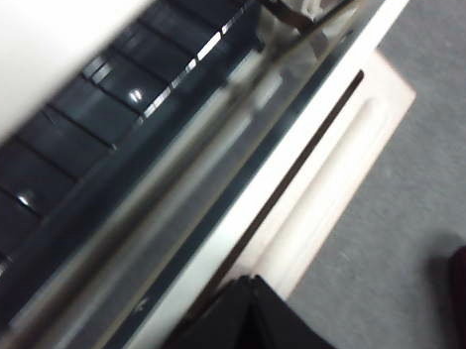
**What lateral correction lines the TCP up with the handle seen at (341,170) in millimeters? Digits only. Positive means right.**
32

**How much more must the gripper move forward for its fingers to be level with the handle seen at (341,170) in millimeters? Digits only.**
49

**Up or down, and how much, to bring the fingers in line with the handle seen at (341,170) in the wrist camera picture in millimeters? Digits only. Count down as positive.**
-25

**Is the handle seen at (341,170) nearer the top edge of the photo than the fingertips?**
yes

